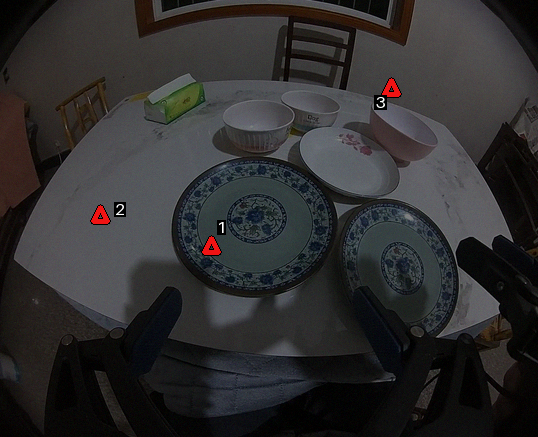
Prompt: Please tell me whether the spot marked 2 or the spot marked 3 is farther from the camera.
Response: The spot marked 3.

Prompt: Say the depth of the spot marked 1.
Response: 23.1 cm.

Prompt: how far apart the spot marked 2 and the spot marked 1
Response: 21.8 cm.

